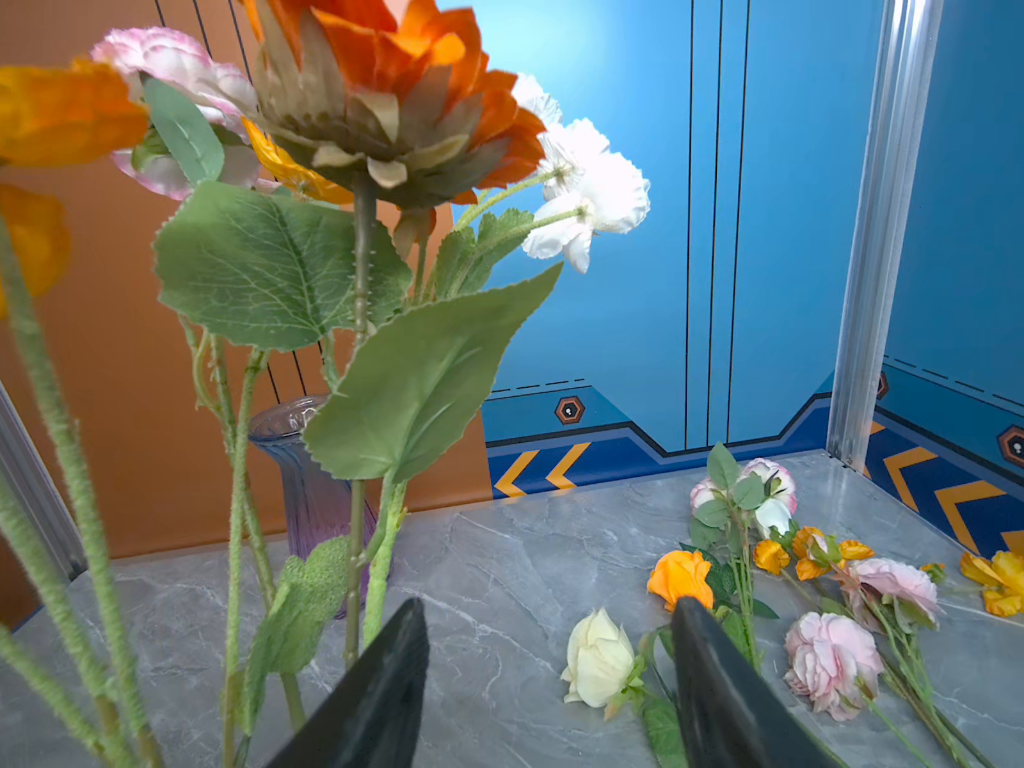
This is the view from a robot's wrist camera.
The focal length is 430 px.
[request] Could you tell me the width of the cream bloom at (600, 649)?
[reply] About 5.7 centimetres.
[request] Which is closer to where the photo was taken from, the cream bloom at (600, 649) or the orange rose at (681, 571)?
[reply] The cream bloom.
[request] From where this photo was taken, how far away is the vase?
[reply] About 44.8 centimetres.
